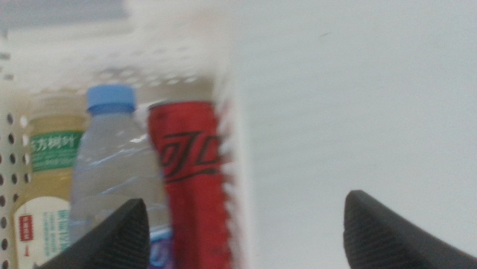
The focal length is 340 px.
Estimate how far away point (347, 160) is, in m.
0.31
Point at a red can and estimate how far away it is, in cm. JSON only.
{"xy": [182, 122], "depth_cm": 24.6}
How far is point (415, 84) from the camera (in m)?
0.33
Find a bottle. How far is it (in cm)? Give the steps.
Pixel: (116, 175)
Edges: (73, 176), (159, 176)
Apparent size = 159 - 73 = 86 px
Real size: about 5.2 cm
Depth = focal length * real size / apparent size = 340 * 5.2 / 86 = 20.6 cm
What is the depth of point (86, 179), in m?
0.20
